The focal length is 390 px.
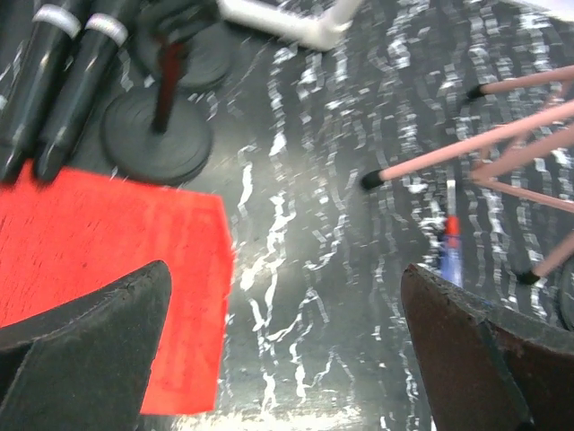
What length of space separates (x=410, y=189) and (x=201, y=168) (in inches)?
10.56

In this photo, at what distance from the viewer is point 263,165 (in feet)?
1.47

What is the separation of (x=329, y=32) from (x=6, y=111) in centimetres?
35.9

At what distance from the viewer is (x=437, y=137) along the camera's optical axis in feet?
1.78

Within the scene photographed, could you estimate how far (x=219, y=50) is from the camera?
44.7cm

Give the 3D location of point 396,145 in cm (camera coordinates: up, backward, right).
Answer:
(9.4, -51.6, 14.7)

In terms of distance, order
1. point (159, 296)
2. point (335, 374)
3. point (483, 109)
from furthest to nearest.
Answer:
point (483, 109), point (335, 374), point (159, 296)

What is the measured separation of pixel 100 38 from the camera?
38.7cm

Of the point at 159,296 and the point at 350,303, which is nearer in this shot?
the point at 159,296

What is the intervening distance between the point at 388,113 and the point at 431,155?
13.0 cm

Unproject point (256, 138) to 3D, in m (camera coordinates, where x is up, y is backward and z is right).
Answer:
(0.089, -0.452, -0.036)

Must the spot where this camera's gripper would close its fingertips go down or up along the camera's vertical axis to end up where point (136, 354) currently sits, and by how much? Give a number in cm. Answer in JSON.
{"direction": "down", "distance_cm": 2.3}

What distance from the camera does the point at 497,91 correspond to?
0.58 metres

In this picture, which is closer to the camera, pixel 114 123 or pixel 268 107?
pixel 114 123

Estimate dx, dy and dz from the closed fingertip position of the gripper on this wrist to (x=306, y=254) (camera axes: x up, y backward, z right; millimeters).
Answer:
(-25, -286, 23)

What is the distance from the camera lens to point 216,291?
39.0 centimetres

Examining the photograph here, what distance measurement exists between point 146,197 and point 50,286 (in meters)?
0.12

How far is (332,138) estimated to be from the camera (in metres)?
0.49

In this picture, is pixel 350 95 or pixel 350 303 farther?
pixel 350 95

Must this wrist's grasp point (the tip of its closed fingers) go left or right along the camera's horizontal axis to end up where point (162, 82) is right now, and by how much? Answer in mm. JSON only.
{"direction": "left", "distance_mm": 98}

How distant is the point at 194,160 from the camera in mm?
405

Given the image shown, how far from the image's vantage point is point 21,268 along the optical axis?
34.4cm

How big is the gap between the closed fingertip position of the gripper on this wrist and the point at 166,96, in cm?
24.0

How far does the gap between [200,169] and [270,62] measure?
174 mm

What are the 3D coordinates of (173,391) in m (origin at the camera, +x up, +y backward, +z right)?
(-0.162, -0.356, -0.105)

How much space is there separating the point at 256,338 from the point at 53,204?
23.5 cm

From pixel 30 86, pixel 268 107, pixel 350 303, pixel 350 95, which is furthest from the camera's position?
pixel 350 95
